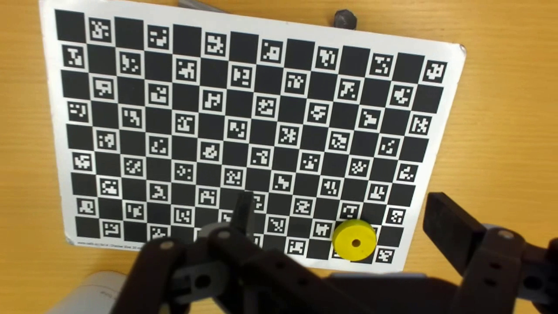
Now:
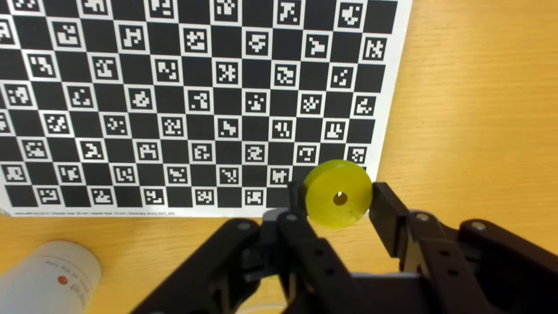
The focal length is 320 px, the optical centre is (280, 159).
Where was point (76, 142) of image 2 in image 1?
[146, 184]
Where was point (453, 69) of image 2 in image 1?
[488, 146]
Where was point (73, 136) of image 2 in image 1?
[145, 178]
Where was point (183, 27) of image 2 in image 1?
[257, 95]
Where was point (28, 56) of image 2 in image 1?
[123, 109]
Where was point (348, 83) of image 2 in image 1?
[394, 152]
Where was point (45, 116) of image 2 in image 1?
[125, 159]
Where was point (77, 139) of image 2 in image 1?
[148, 181]
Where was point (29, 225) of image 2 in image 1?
[86, 254]
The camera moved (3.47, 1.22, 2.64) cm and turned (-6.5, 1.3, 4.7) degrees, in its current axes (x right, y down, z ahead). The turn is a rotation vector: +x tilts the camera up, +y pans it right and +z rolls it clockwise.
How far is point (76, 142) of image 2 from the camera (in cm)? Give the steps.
Match in image 1: (146, 184)
Lens distortion: small
Corrected for the turn = (146, 184) rotated by (6.5, -1.3, -4.7) degrees = (139, 159)
Shift in x = 139 - 76 = 63 px
Pixels from centre = 139 - 280 = -141 px
Depth = (focal length * move right - pixels from centre * move ahead) / shift = (320 * 3.47 - (-141) * 2.64) / 63 = (1110.4 - (-372.24)) / 63 = 1482.64 / 63 = 23.5 cm
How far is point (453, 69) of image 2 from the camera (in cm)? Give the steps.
Match in image 1: (488, 146)
Lens distortion: small
Corrected for the turn = (488, 146) rotated by (6.5, -1.3, -4.7) degrees = (477, 93)
Shift in x = 477 - 453 = 24 px
Pixels from centre = 477 - 280 = 197 px
Depth = (focal length * move right - pixels from centre * move ahead) / shift = (320 * 3.47 - 197 * 2.64) / 24 = (1110.4 - 520.08) / 24 = 590.32 / 24 = 24.6 cm
